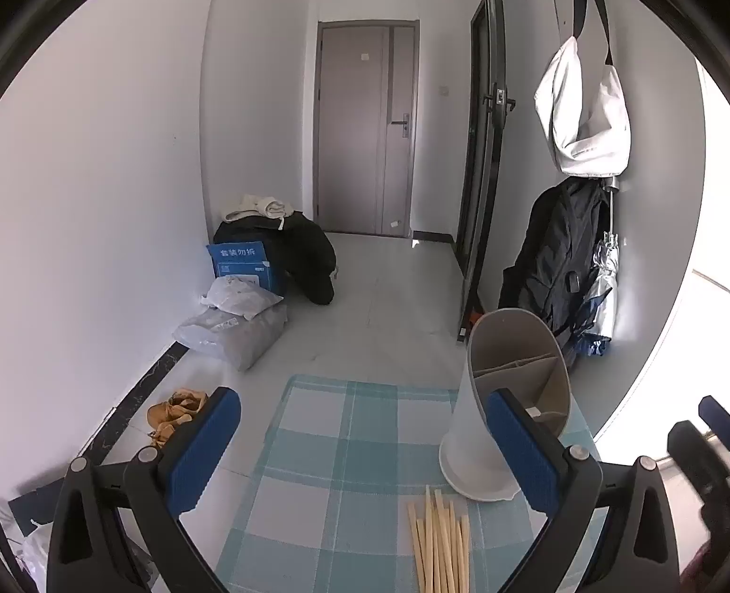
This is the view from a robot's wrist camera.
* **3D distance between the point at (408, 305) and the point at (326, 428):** 120 cm.
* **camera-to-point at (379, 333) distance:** 126 cm.
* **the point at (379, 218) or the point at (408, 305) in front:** The point at (408, 305).
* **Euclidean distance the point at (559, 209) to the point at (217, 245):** 124 cm.
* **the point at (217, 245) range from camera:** 115 cm.
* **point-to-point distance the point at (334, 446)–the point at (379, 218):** 238 cm.
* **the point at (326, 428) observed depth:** 33 cm.
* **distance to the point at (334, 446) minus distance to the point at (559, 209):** -13 cm.
